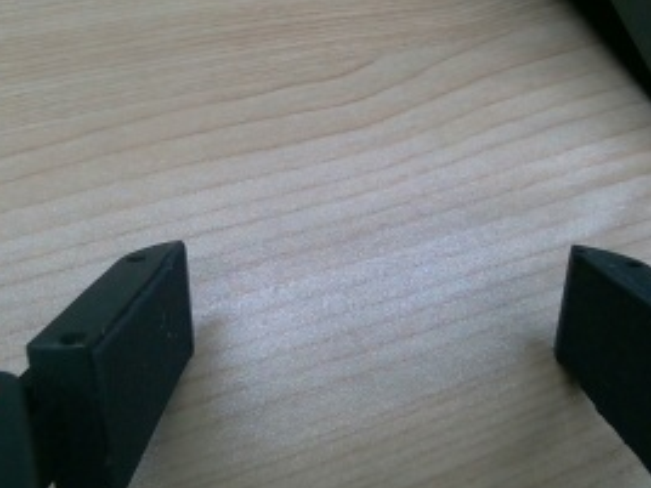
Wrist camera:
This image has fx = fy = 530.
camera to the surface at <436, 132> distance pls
About 5.2 in.
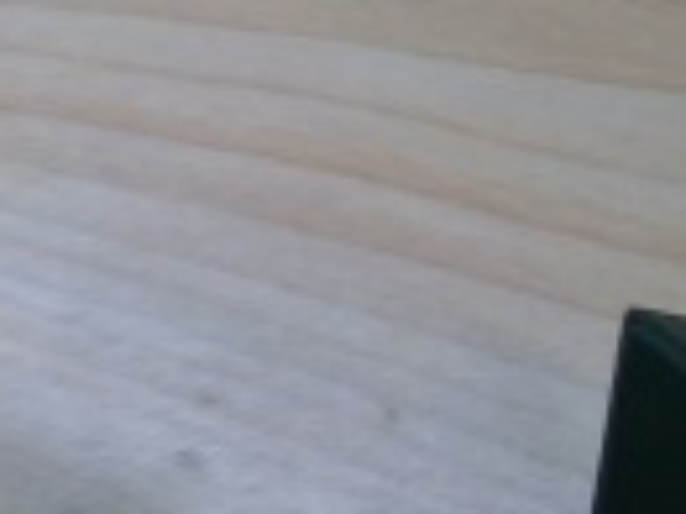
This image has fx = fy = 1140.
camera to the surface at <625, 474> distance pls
About 3.9 in.
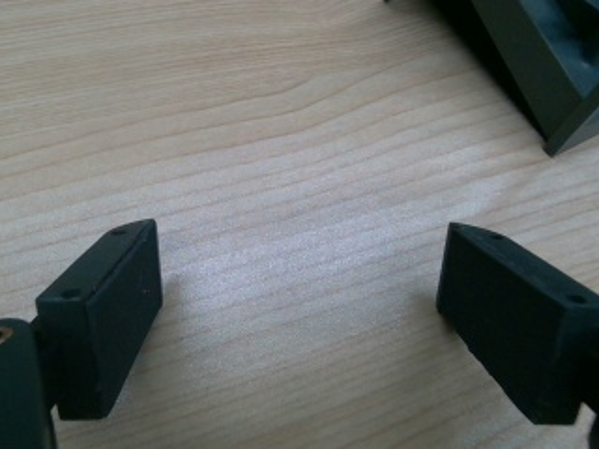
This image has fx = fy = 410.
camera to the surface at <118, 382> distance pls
About 2.7 in.
